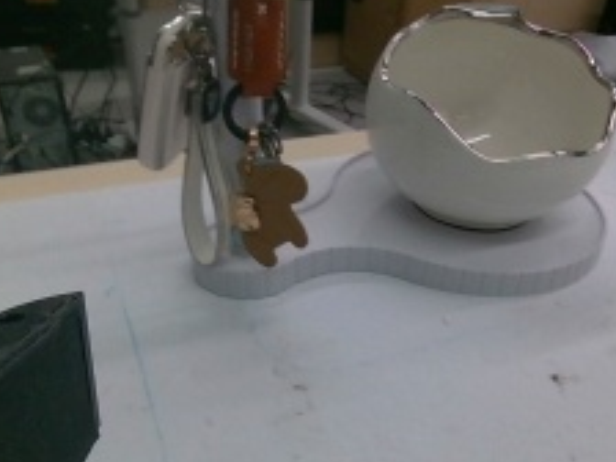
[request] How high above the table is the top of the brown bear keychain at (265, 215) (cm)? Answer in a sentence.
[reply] The top of the brown bear keychain at (265, 215) is 8 centimetres above the table.
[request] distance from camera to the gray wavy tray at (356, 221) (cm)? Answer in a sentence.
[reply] Measured from the camera, the gray wavy tray at (356, 221) is 34 centimetres away.
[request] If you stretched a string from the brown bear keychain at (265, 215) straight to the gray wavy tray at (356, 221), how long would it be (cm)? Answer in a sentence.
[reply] The Euclidean distance from the brown bear keychain at (265, 215) to the gray wavy tray at (356, 221) measures 8 centimetres.
